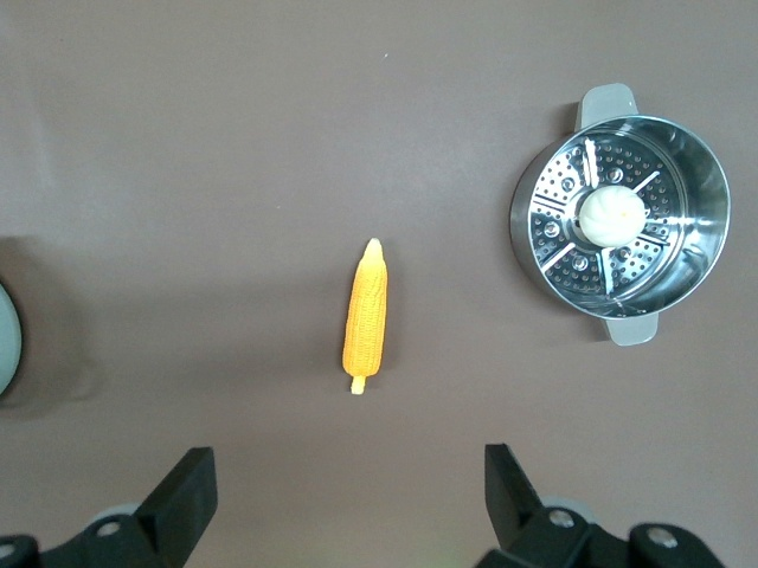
Taking the steamer pot located at (622, 213) as the fixed target, in which direction, right or left, must the corn cob travel within the frame?
Right.
I'm curious, is the corn cob wider than 100 mm?
Nope.
Judging by the image, which way, down or up, should the corn cob go to reach the steamer pot located at (622, 213)?
Up.
